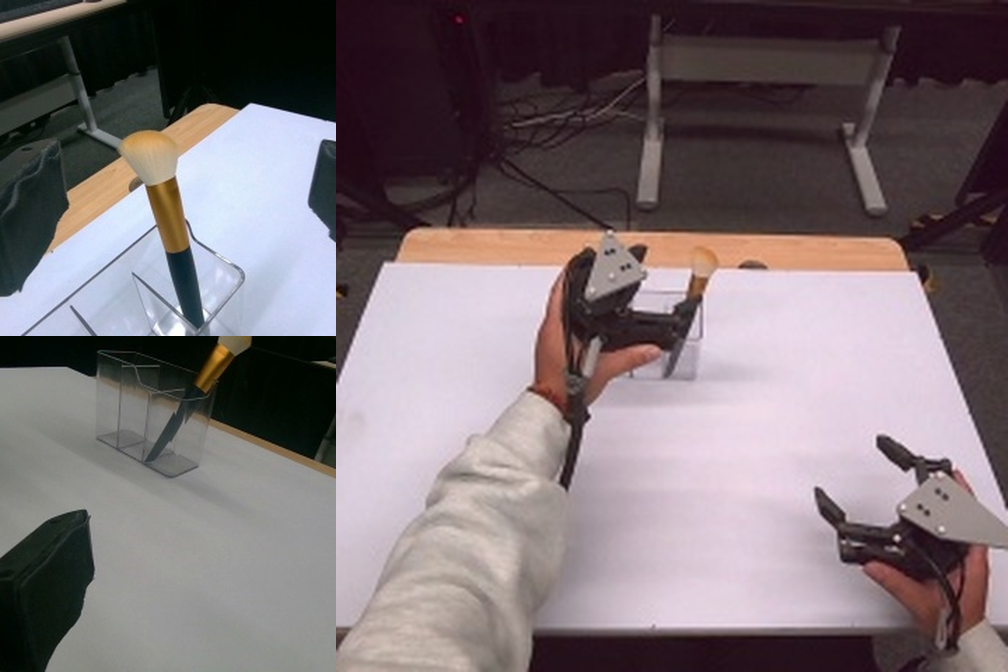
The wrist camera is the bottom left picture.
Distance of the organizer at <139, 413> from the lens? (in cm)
32.8
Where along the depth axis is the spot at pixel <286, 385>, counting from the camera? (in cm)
152.9
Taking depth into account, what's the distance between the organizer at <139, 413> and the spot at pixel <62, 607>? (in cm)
28.0
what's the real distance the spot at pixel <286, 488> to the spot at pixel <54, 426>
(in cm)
30.2
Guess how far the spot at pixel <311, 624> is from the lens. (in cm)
19.5
